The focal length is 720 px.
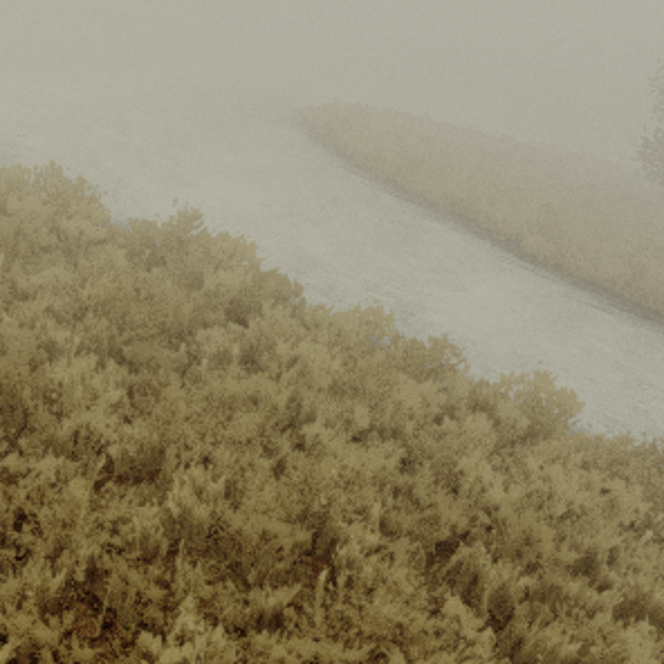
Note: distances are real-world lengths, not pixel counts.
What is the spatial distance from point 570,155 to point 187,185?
29.5 m

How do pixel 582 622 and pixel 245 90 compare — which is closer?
pixel 582 622

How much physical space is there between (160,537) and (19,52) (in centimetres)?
2091

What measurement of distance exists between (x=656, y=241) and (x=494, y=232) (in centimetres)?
601

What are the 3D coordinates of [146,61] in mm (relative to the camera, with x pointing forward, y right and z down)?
(27382, -7040, -9872)

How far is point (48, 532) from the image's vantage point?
3.66 meters

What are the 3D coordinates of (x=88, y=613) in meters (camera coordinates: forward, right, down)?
(3.71, -1.37, 1.58)

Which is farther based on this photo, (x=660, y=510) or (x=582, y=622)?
(x=660, y=510)

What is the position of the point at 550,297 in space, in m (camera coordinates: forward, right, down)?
(14.56, 3.95, -0.54)

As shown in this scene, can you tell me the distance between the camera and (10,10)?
95.0ft

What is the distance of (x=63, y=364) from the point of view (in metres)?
4.99

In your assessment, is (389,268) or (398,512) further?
(389,268)

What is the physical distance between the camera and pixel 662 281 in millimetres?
15784

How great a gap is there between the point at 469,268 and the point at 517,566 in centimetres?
996

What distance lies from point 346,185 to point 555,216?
5.75 meters

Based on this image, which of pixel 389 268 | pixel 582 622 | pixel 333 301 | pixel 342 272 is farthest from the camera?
pixel 389 268

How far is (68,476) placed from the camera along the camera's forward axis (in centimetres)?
442

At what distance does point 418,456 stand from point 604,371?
6473mm

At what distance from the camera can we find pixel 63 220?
25.3 ft

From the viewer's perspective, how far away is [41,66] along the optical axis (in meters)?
20.1

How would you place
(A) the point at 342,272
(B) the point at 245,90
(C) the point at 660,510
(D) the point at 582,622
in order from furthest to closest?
(B) the point at 245,90
(A) the point at 342,272
(C) the point at 660,510
(D) the point at 582,622
